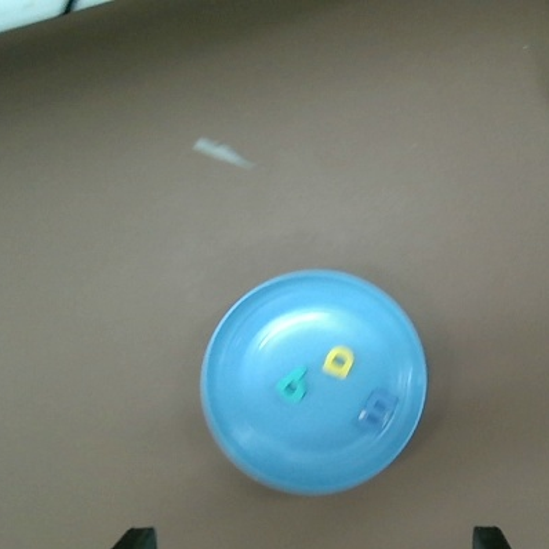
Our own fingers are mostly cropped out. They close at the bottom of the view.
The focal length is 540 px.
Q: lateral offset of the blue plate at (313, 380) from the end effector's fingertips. Left by 2.4 centimetres
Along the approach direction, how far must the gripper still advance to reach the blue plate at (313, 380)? Roughly 32.8 centimetres
